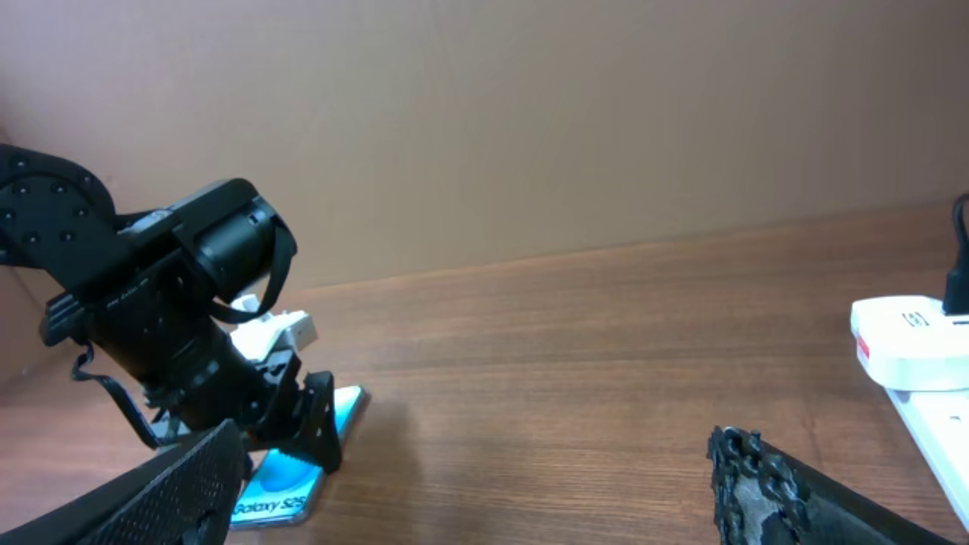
For the arm to point straight at the phone near [280, 492], its up/down shift in the gripper's own frame is 8.9 inches down.
Ignoring sideways offset, the phone near [280, 492] is ahead of the fingertips along the gripper's axis by 7.3 inches.
